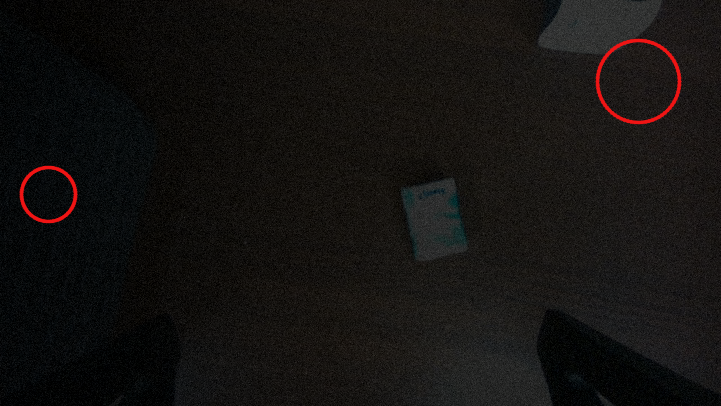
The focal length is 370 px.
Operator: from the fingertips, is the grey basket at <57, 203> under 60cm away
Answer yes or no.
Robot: yes
